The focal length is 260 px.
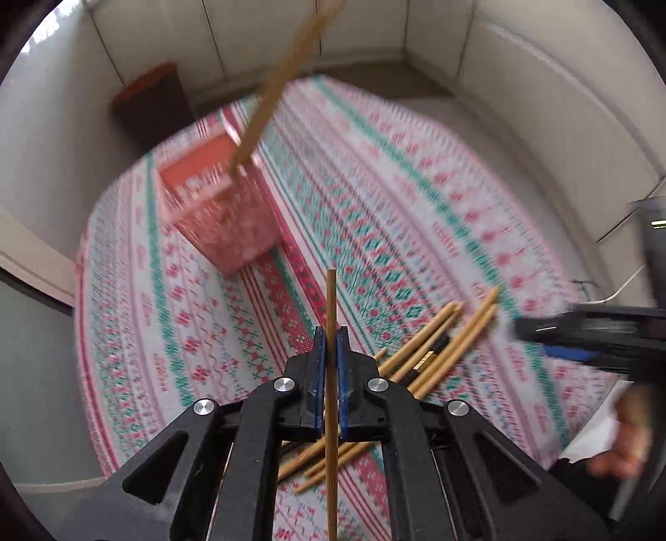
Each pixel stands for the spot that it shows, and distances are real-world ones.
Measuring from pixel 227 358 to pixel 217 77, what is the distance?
1063mm

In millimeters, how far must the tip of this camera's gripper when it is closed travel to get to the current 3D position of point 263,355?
101

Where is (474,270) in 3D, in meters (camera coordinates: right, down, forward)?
(0.140, -0.001, 0.227)

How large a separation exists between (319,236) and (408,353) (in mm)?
136

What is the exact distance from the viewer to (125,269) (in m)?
0.24

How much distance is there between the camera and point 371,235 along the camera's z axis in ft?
0.81

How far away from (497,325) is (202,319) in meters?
0.28

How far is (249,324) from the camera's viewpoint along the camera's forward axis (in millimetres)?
216

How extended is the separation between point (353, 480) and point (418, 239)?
0.23m

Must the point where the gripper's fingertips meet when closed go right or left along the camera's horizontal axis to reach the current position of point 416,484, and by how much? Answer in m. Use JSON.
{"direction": "right", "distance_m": 0.018}

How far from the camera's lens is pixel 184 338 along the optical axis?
0.694ft

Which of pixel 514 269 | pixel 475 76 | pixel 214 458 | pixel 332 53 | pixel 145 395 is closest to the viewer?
pixel 214 458

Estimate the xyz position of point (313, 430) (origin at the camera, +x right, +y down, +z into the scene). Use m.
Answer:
(-0.005, 0.044, 0.062)

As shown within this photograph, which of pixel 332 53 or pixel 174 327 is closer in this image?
pixel 174 327

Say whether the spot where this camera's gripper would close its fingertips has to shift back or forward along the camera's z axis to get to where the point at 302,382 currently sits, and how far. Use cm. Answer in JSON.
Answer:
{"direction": "back", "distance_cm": 4.9}

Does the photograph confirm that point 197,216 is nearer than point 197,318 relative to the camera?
Yes

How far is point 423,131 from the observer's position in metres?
0.31

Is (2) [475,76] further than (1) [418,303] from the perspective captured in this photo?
Yes

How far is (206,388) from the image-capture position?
19.3 centimetres

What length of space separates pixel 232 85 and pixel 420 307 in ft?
3.61

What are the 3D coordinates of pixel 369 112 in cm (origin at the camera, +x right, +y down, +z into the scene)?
(5.5, -24.0, 33.0)

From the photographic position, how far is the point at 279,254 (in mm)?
242

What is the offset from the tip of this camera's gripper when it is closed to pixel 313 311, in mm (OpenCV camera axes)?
(-16, -1, 89)

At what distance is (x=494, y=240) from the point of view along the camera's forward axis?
0.24 metres

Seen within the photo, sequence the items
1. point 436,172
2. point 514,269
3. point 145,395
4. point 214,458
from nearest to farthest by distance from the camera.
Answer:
1. point 214,458
2. point 145,395
3. point 514,269
4. point 436,172

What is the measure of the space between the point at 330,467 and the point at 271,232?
187mm

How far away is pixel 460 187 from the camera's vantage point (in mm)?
267
